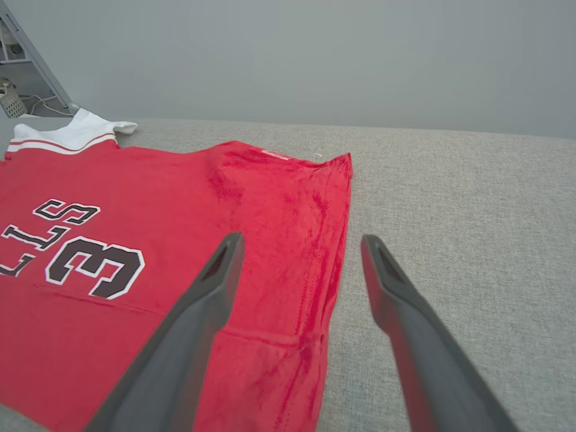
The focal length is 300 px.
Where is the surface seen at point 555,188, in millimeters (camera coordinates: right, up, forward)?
(230, 24, 244)

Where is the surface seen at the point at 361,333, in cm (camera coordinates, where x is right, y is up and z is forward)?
(4.5, -7.2, 18.0)

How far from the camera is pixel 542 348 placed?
164 millimetres

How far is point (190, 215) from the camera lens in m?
0.25

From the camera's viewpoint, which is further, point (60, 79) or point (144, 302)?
point (60, 79)

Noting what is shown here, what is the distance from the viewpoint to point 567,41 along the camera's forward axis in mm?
378

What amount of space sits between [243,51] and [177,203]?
0.38m

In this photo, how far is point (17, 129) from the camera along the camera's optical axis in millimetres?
354

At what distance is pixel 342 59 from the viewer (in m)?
0.48

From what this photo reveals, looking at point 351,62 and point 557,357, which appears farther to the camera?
point 351,62

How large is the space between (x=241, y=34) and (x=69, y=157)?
0.34m

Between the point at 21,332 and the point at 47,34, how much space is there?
2.311 ft

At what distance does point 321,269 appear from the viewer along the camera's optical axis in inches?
8.05

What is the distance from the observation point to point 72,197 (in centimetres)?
28.7

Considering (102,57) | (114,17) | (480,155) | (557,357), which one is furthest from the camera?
(102,57)

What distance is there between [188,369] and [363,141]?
0.982 ft

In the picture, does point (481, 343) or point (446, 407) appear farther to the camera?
point (481, 343)

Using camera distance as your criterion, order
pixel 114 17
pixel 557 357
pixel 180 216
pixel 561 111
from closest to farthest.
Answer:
pixel 557 357 → pixel 180 216 → pixel 561 111 → pixel 114 17

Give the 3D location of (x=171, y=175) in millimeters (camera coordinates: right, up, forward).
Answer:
(-114, 40, 290)

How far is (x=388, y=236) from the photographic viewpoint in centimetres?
22.4

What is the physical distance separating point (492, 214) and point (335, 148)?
15.6 centimetres

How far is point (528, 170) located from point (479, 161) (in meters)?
0.04

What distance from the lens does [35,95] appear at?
148.1 cm
